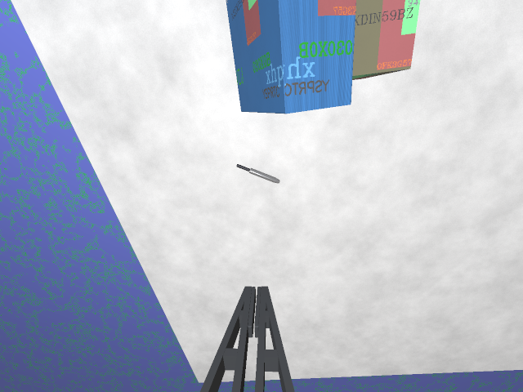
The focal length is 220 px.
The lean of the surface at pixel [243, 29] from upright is 22°.
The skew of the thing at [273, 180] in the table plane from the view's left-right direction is 22°.
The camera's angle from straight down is 24°.
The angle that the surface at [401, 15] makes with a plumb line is 90°.
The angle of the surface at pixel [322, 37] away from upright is 68°.
